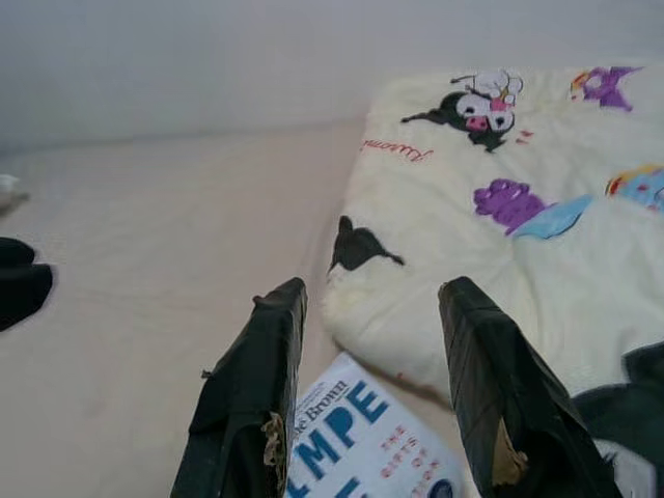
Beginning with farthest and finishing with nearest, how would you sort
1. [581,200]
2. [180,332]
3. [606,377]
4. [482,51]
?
[482,51], [180,332], [581,200], [606,377]

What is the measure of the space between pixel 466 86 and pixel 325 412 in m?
0.690

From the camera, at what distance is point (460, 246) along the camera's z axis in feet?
1.762

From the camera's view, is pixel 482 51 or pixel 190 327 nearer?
pixel 190 327

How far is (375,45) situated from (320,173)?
305mm

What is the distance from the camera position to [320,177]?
82.4 cm

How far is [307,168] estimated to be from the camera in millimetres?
861

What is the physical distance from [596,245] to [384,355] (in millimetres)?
219

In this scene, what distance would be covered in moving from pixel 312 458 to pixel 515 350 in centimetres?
38.8

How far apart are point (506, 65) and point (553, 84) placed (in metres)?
0.102

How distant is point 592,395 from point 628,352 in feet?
0.137

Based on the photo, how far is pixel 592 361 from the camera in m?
0.315

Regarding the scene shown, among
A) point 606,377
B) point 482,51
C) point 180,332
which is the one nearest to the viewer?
point 606,377

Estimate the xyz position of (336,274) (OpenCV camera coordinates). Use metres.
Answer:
(0.007, 0.037, 0.542)

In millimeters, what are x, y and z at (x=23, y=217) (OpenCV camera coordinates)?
(-683, -64, 938)

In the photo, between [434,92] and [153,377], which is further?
[434,92]

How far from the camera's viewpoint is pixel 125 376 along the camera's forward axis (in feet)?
1.782

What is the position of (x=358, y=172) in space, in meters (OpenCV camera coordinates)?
(0.047, -0.124, 0.720)

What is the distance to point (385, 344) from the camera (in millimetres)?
416

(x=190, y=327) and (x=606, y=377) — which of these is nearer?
(x=606, y=377)

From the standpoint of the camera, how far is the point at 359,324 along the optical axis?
44.4cm

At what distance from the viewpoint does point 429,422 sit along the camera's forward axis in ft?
1.374

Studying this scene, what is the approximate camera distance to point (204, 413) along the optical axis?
0.064 metres
